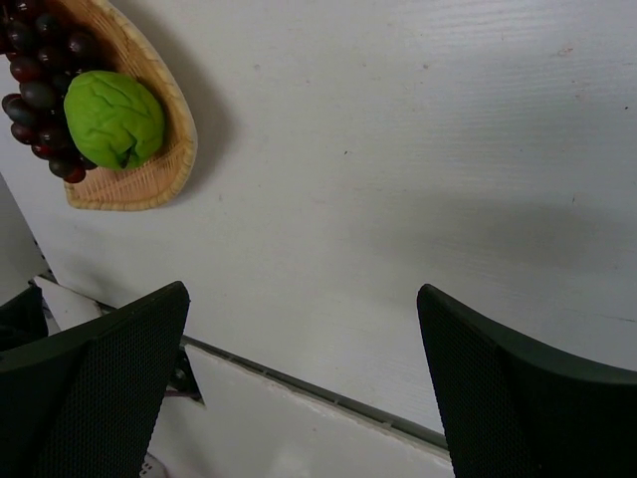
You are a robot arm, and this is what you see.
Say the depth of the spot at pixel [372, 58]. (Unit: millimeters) ~220 mm
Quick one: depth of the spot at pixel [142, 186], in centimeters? ~36.5 cm
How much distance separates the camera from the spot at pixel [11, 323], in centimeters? ~44.2 cm
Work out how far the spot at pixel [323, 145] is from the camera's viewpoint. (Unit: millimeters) ~264 mm
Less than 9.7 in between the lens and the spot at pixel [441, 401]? yes
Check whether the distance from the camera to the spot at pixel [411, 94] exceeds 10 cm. yes
